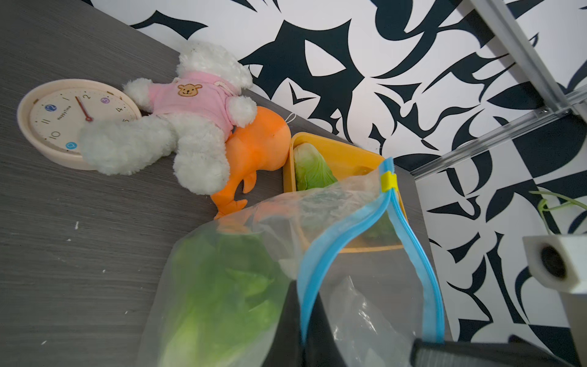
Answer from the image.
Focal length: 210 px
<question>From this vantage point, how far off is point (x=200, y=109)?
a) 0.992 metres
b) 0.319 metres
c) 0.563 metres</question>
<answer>b)</answer>
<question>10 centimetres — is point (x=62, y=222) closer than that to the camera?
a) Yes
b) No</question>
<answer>b)</answer>
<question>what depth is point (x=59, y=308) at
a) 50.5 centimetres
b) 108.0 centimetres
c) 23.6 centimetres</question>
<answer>c)</answer>
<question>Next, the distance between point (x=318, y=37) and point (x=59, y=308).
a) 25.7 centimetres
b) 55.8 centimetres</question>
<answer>b)</answer>
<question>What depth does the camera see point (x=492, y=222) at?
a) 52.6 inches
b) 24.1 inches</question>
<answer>b)</answer>
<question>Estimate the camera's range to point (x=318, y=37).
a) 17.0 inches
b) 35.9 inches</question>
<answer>a)</answer>
